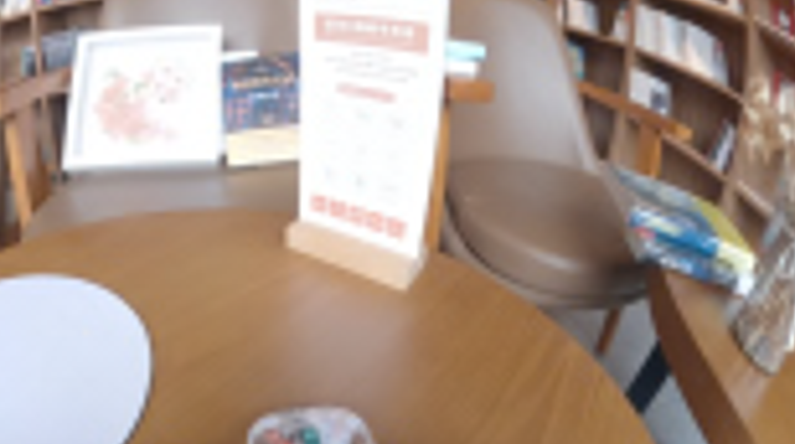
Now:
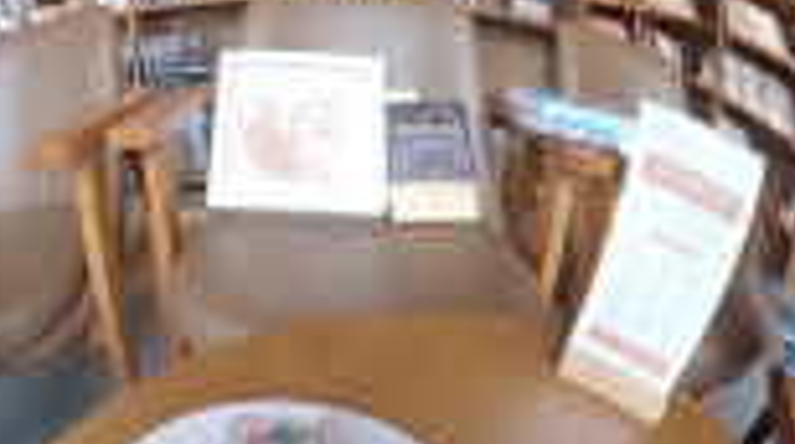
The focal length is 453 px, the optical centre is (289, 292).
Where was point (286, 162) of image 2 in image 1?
[133, 125]
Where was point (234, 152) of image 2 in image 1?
[88, 120]
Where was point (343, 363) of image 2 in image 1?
[88, 250]
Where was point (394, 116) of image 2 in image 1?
[230, 73]
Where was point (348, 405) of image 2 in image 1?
[78, 276]
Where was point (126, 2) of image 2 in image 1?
[29, 3]
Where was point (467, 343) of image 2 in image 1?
[204, 229]
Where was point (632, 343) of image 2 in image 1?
[358, 207]
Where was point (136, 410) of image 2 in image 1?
out of view
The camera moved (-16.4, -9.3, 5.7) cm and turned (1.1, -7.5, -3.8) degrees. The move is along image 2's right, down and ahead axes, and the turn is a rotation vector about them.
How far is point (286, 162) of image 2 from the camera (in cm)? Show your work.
Same point in image 1: (133, 125)
Lens distortion: too large to triangulate
Estimated depth ≈ 75.1 cm
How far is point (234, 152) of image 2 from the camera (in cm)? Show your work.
Same point in image 1: (88, 120)
Lens distortion: too large to triangulate
Estimated depth ≈ 75.0 cm
